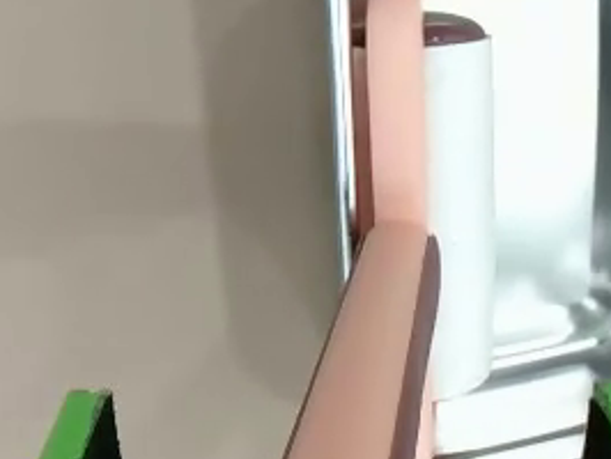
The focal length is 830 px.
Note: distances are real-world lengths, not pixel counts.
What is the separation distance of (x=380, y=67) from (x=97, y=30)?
0.286ft

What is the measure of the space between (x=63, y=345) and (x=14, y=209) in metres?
0.05

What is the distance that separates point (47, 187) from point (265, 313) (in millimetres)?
78

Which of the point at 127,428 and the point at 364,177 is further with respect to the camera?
the point at 127,428

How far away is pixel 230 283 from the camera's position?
0.26 metres

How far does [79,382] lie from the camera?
25.8 cm

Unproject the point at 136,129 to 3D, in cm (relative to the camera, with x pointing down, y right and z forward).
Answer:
(-2.8, -4.9, 23.6)

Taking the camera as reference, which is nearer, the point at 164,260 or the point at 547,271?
the point at 164,260

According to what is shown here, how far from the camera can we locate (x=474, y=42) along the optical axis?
0.20m

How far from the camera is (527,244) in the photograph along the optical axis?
0.893 ft

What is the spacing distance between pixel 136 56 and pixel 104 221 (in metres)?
0.05

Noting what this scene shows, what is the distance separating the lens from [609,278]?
28.1 centimetres

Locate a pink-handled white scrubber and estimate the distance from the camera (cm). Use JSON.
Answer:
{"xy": [400, 189], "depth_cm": 19.0}

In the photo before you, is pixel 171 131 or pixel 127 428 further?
pixel 127 428

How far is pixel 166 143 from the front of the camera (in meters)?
0.24

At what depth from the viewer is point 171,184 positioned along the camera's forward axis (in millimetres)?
243

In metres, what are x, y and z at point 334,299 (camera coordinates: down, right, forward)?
(0.022, 0.009, 0.265)

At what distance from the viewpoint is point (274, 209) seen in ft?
0.83
